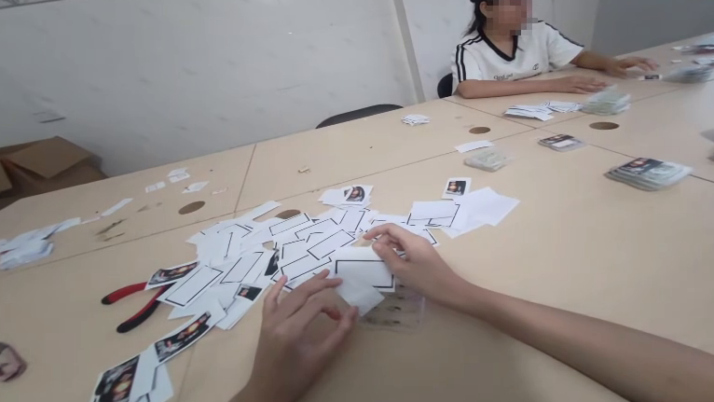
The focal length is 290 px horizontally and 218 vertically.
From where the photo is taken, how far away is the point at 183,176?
91.8cm

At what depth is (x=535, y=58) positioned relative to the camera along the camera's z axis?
0.971 m

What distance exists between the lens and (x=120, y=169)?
2196 mm

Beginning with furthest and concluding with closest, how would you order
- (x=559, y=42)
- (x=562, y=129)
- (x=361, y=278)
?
(x=559, y=42) > (x=562, y=129) > (x=361, y=278)

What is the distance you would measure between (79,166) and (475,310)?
2671mm

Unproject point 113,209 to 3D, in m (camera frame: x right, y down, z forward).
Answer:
(-0.596, 0.019, 0.828)

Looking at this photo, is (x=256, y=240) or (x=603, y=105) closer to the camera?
(x=256, y=240)

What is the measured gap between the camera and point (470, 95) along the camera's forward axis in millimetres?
912

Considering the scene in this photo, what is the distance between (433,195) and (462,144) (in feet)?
0.804

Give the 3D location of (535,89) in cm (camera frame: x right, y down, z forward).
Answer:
(56.1, -45.9, 80.0)

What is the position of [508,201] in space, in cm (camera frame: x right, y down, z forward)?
(23.9, 0.1, 44.3)

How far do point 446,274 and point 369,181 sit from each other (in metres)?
0.353

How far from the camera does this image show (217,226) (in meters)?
0.604

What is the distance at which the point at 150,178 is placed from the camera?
958 millimetres

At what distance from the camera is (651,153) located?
0.451 meters

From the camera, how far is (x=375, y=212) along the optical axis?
1.655ft

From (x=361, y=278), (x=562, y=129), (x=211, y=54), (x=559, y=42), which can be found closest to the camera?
(x=361, y=278)

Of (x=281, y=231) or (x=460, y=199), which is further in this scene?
(x=281, y=231)

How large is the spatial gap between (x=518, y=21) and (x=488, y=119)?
557mm

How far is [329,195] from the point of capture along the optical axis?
1.935ft

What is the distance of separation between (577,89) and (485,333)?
3.067ft

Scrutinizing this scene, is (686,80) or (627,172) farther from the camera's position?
(686,80)

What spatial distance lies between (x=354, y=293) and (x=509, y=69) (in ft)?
3.860
